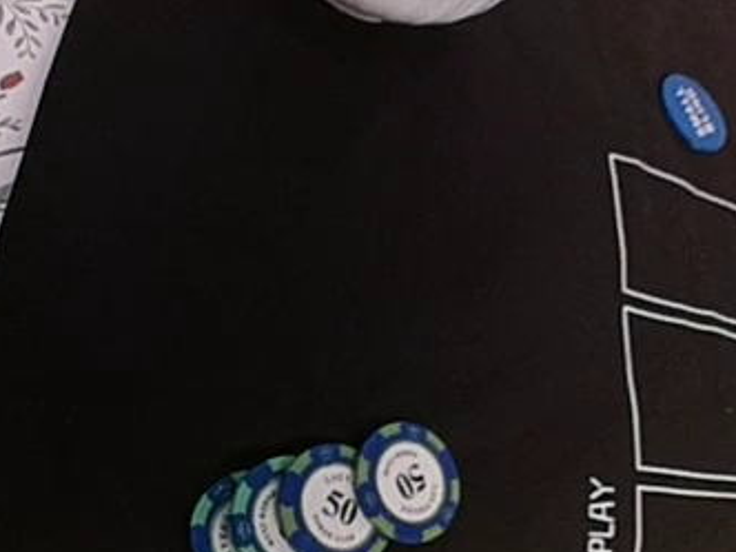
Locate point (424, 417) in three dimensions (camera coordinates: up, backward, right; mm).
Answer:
(-48, -251, 19)

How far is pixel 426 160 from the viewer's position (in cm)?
29.6

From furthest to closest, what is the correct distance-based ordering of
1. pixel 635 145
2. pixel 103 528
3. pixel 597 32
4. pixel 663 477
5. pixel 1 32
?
pixel 597 32
pixel 635 145
pixel 663 477
pixel 1 32
pixel 103 528

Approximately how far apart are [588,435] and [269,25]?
204 mm

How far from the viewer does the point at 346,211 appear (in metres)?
0.27

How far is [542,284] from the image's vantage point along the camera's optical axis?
29.4cm

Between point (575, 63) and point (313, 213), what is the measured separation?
0.18m

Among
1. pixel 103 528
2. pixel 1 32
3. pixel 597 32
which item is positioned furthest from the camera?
pixel 597 32

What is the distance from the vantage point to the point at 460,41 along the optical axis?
33.4 centimetres

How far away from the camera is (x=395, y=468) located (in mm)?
234

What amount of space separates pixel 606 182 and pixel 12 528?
279mm

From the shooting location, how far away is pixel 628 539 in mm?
264

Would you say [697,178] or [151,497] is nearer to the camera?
[151,497]

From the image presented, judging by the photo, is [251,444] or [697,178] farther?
[697,178]

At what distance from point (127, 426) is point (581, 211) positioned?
0.687ft

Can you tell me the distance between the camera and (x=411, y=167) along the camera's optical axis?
0.29 metres

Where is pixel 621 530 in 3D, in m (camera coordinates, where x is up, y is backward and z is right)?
(-0.096, -0.265, 0.097)

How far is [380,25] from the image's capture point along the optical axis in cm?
31.7

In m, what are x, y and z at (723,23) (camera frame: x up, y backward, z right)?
(0.169, -0.453, 0.241)

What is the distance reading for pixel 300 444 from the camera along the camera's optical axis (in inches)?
9.10

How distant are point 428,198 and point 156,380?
0.13 m

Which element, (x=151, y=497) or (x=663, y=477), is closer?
(x=151, y=497)

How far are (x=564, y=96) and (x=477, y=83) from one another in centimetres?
4.9
